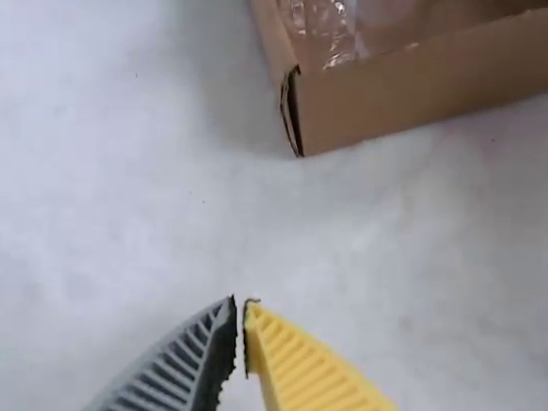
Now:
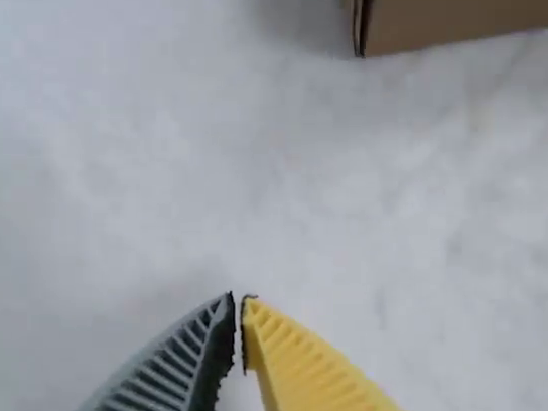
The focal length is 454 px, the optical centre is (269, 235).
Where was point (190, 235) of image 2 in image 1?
[162, 326]
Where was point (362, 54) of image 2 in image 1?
[302, 154]
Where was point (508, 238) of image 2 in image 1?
[448, 301]
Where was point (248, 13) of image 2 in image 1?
[204, 128]
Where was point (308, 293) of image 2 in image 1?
hidden
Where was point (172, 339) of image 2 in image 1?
on the gripper
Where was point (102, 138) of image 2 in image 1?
[79, 246]
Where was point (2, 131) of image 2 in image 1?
out of view
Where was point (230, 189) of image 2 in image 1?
[196, 281]
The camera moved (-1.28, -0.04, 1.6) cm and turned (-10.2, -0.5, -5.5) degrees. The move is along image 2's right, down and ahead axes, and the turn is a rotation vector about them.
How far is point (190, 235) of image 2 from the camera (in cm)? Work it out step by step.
Match in image 1: (162, 326)
Lens distortion: small
With the camera's turn undone = (162, 326) rotated by (10.2, 0.5, 5.5) degrees = (164, 234)
Disparity in x = 164 - 190 = -26 px
Pixels from centre = 164 - 269 = -105 px
Depth = (focal length * move right - pixels from centre * move ahead) / disparity = (454 * (-1.28) - (-105) * 1.6) / (-26) = (-581.12 - (-168)) / (-26) = -413.12 / (-26) = 15.9 cm
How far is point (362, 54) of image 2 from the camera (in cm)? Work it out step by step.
Match in image 1: (302, 154)
Lens distortion: small
With the camera's turn undone = (302, 154) rotated by (10.2, 0.5, 5.5) degrees = (320, 71)
Disparity in x = 320 - 362 = -42 px
Pixels from centre = 320 - 269 = 51 px
Depth = (focal length * move right - pixels from centre * move ahead) / disparity = (454 * (-1.28) - 51 * 1.6) / (-42) = (-581.12 - 81.6) / (-42) = -662.72 / (-42) = 15.8 cm
